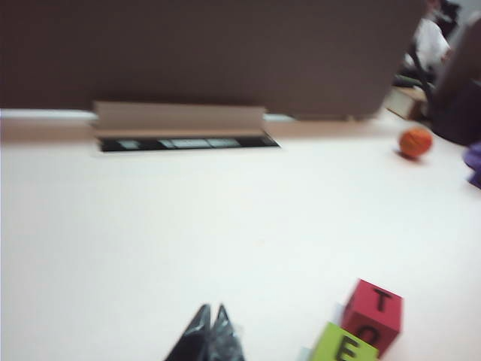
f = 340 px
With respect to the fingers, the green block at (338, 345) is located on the right.
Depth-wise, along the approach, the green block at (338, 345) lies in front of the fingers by 13.9 centimetres.
